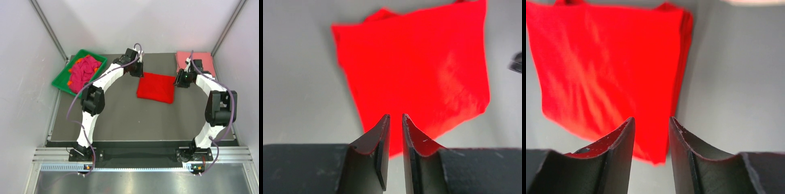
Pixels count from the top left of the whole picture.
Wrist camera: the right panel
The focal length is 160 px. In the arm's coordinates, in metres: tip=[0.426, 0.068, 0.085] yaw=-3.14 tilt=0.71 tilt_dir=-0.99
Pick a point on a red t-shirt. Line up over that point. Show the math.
Red t-shirt: pixel (606, 64)
Where the gripper would land: (670, 103)
Error right in the picture ≈ -0.089 m
Error up in the picture ≈ 0.043 m
Picture right, in the arm's axes = (cos(yaw), sin(yaw)) = (cos(-3.14), sin(-3.14)) = (-1.000, -0.002)
Picture up, in the arm's axes = (-sin(yaw), cos(yaw)) = (0.002, -1.000)
Move = error right * picture right + error up * picture up = -0.089 * (-1.000, -0.002) + 0.043 * (0.002, -1.000) = (0.089, -0.043) m
Goal = tip + move = (0.426, 0.068) + (0.089, -0.043) = (0.515, 0.025) m
Length of the move = sqrt(0.089^2 + (-0.043)^2) = 0.099 m
Lined up already (within 0.02 m)? 0.099 >= 0.02, so no
